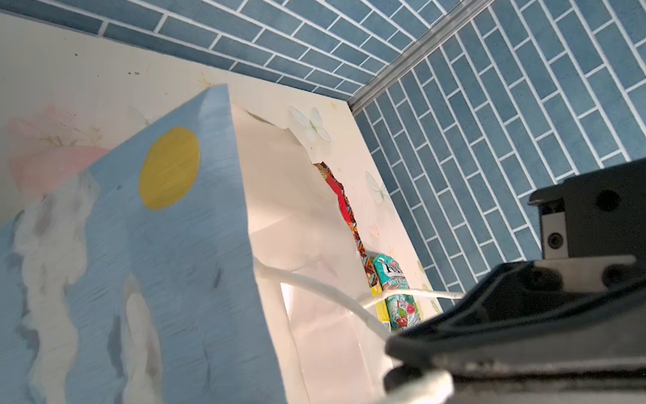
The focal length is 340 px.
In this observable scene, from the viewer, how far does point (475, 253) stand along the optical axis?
0.827 meters

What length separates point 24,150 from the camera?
335 mm

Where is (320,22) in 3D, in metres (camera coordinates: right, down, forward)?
(-0.003, -0.299, 0.631)

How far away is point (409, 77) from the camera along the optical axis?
875 millimetres

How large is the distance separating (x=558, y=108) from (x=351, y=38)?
0.452 metres

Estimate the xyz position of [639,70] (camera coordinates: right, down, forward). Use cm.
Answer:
(58.6, -22.5, 62.0)

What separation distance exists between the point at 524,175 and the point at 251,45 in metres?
0.622

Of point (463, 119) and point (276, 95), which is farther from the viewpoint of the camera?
point (463, 119)

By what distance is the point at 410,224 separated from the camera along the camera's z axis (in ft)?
3.009

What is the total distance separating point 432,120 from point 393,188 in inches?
7.63

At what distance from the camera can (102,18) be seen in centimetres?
44.7

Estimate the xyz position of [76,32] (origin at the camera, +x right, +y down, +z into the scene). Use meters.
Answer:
(-0.291, -0.187, 0.429)

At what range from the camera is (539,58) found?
2.332 ft

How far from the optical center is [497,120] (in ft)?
2.523

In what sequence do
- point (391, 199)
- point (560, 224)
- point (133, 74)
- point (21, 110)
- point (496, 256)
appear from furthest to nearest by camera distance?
point (391, 199) → point (496, 256) → point (133, 74) → point (21, 110) → point (560, 224)

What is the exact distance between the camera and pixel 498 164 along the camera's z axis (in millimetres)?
778

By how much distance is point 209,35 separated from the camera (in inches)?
21.40

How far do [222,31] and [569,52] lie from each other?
663 millimetres

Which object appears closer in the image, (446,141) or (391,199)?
(446,141)

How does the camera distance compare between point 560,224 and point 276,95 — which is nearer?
point 560,224

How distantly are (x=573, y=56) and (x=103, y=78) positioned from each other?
814mm

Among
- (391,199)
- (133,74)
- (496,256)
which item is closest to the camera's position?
(133,74)

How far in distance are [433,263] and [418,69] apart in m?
0.468
